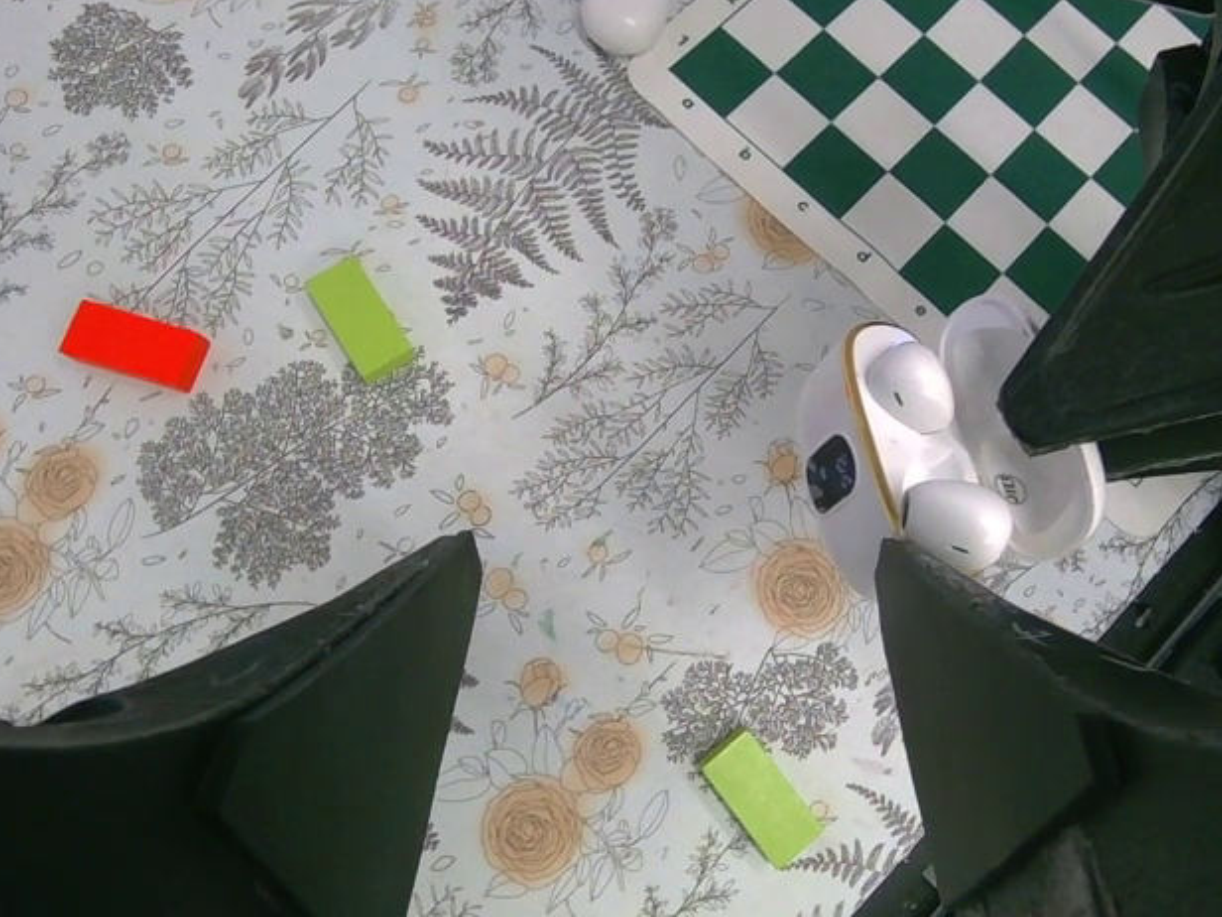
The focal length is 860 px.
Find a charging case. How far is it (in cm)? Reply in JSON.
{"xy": [871, 459], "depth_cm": 15.4}
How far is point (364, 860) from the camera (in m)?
0.10
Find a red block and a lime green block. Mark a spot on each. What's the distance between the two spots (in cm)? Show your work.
Red block: at (118, 340), depth ≈ 34.9 cm
Lime green block: at (766, 806), depth ≈ 33.6 cm
Gap across the image ≈ 32.5 cm
Depth gap = 34.9 - 33.6 = 1.3 cm
Total distance = sqrt(gap across the image^2 + depth gap^2) = sqrt(32.5^2 + 1.3^2) = 32.5 cm
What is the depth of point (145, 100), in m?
0.39
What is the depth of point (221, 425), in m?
0.36
